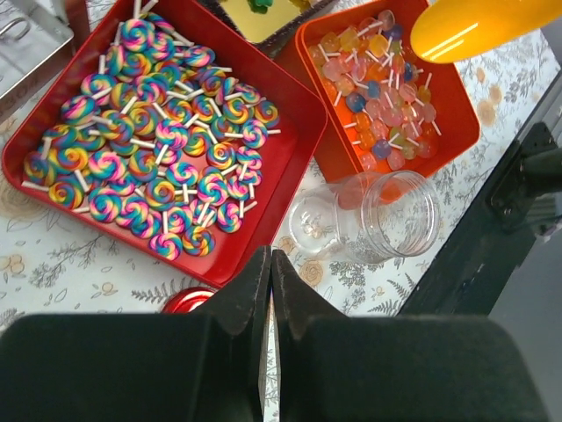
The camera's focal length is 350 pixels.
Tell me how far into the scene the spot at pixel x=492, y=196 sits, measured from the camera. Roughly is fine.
~0.47 m
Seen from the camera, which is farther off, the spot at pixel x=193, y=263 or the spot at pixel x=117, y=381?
the spot at pixel x=193, y=263
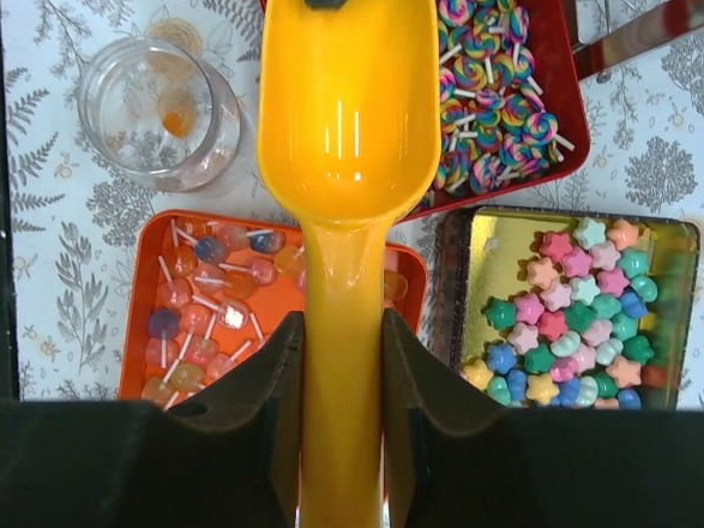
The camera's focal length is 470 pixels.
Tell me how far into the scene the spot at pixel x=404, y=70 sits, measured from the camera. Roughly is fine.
~0.15 m
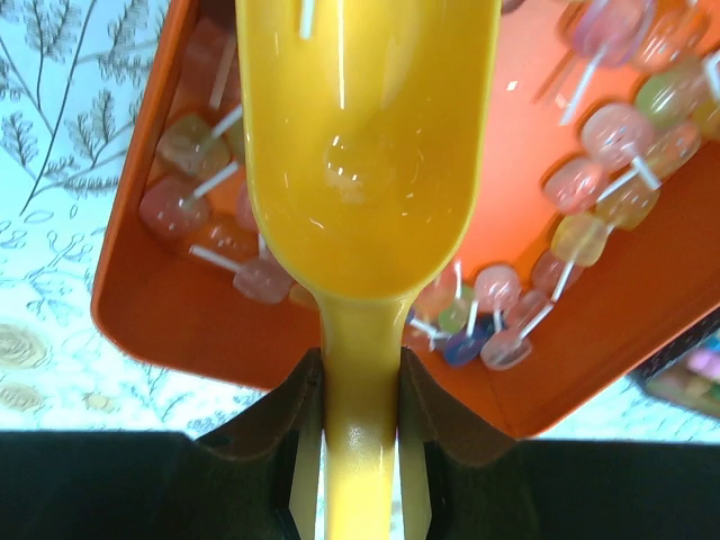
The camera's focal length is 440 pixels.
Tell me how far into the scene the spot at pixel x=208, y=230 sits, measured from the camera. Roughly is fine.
~0.16 m
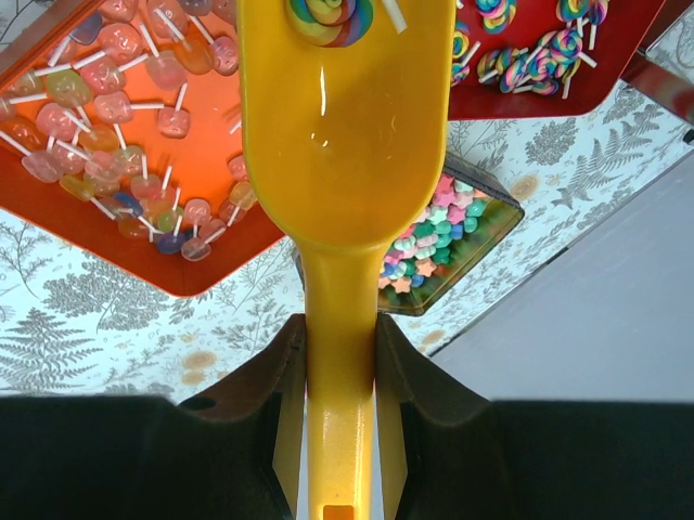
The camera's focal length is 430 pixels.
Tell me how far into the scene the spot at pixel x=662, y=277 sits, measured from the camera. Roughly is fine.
~0.55 m
